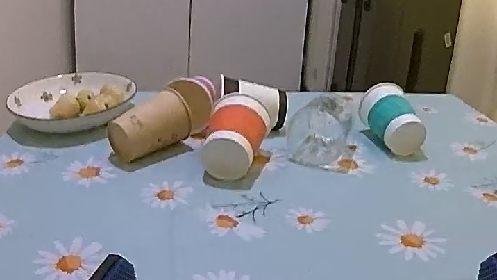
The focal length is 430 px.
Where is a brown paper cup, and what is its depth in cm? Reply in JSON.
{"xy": [152, 130], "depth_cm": 46.7}
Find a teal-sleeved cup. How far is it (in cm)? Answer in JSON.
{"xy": [391, 120], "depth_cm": 55.1}
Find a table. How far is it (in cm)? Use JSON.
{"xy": [280, 258], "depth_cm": 35.0}
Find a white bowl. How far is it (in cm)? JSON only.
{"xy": [72, 101], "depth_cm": 53.5}
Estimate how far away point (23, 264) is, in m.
0.287
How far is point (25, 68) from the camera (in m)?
1.126
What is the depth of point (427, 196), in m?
0.473
